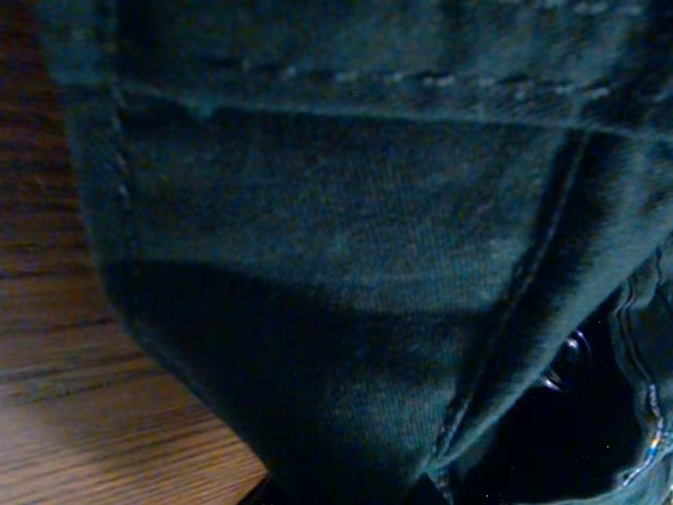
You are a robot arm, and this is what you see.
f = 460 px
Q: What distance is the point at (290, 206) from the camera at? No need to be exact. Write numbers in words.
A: Sixty-two millimetres.
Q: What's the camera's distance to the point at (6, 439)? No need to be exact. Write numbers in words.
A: Sixty-nine millimetres.
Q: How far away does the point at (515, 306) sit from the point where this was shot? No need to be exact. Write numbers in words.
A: Seventy-six millimetres.
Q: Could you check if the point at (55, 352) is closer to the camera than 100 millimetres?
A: Yes.
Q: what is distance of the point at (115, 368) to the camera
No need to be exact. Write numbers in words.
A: Seventy-five millimetres.
